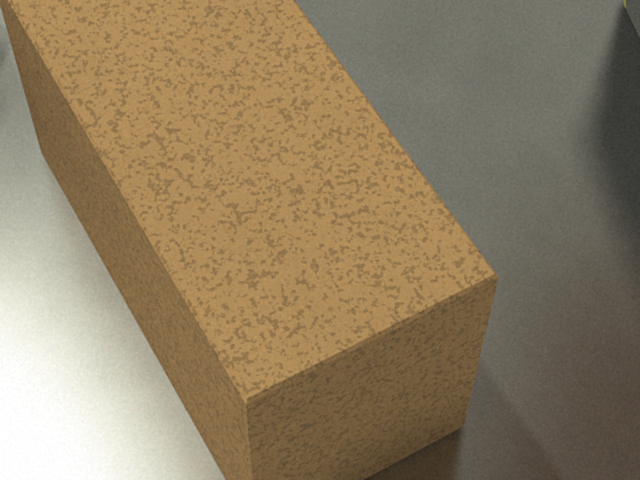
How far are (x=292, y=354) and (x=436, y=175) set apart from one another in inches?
5.55

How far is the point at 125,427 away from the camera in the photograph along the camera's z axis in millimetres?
380

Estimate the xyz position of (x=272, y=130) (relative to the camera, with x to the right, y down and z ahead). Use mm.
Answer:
(-12, -27, 332)

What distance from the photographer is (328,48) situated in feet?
1.135

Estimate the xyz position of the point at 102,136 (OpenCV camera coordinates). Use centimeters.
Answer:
(-5.2, -2.5, 33.1)

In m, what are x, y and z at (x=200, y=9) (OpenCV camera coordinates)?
(-0.031, -0.059, 0.353)

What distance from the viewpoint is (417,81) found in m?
0.446

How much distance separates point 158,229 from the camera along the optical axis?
0.317 m

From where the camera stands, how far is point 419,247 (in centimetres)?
31.5

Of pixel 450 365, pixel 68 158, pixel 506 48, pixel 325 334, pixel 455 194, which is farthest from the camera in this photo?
pixel 506 48

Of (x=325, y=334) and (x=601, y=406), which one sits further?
(x=601, y=406)

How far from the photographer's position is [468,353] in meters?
0.339

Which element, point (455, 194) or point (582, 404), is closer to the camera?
point (582, 404)

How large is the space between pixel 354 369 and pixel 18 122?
17.6 centimetres

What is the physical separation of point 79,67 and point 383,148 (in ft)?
0.260

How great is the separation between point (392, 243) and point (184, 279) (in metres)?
0.048

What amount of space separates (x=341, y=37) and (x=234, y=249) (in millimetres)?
160

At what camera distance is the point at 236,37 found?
1.141 feet

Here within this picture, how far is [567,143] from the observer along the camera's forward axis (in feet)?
1.423

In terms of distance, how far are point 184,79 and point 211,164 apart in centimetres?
2.7

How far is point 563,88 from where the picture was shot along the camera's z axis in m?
0.445

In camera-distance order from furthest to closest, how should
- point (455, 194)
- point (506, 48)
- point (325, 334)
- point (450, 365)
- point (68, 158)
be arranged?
point (506, 48)
point (455, 194)
point (68, 158)
point (450, 365)
point (325, 334)
